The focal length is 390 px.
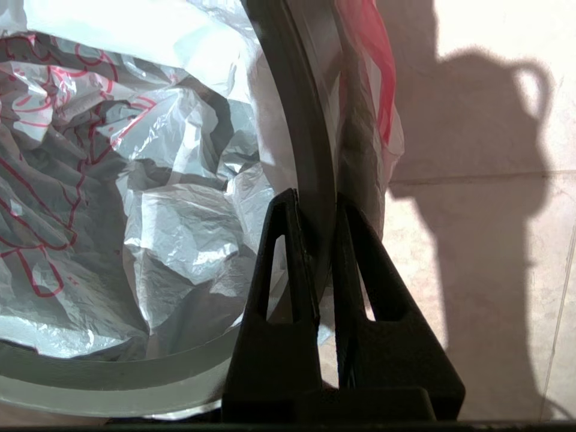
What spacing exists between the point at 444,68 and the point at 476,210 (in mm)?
139

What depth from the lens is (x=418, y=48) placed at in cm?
32.5

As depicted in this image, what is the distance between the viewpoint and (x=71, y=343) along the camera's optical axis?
0.656 feet

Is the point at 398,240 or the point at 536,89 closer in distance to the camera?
the point at 536,89

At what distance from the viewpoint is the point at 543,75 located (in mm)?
313

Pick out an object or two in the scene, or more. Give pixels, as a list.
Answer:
- hoop (312, 150)

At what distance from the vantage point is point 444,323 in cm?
44.7

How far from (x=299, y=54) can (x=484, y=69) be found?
11.27 inches

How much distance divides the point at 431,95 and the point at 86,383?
32.9 cm

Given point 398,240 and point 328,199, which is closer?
point 328,199

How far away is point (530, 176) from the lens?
351 mm

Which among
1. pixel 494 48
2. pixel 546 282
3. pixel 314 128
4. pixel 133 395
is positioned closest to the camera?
pixel 314 128

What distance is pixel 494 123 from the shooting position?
13.29 inches

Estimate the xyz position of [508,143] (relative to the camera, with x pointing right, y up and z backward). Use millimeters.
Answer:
(195, 64, -343)

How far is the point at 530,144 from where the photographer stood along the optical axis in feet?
1.110

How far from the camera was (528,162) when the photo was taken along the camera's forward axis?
1.134 ft

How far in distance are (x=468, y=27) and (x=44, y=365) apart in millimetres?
370

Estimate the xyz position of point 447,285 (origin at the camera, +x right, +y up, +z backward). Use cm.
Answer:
(17.4, -7.5, -42.3)
